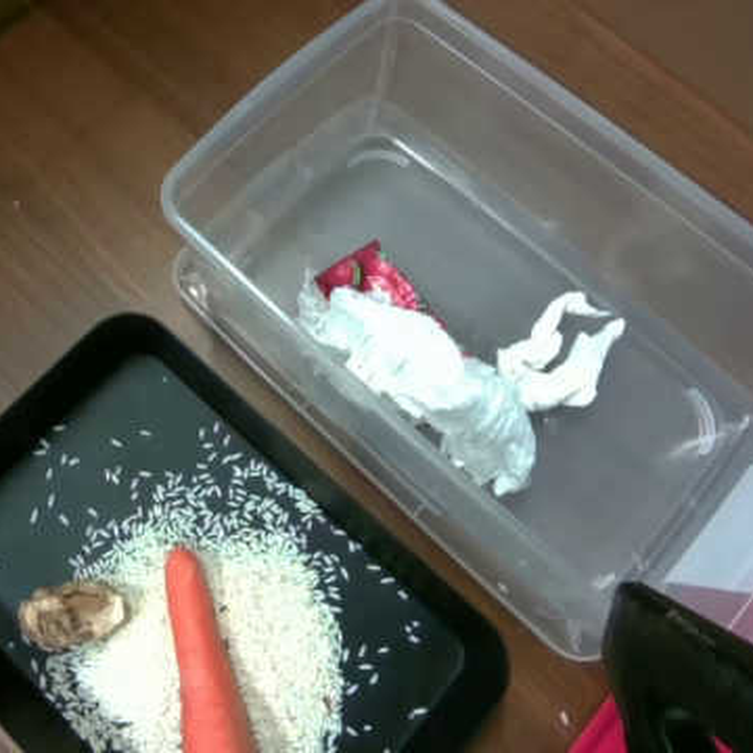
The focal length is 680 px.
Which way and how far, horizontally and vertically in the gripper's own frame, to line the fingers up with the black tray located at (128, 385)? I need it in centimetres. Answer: left: 8.8, down: 10.4
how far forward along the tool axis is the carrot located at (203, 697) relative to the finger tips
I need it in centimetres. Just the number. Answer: 14.9
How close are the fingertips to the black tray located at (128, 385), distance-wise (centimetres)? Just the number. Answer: 31.0
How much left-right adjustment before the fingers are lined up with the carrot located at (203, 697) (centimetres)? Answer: left: 3.6
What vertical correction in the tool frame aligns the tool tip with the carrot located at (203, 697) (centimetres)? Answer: down: 20.3
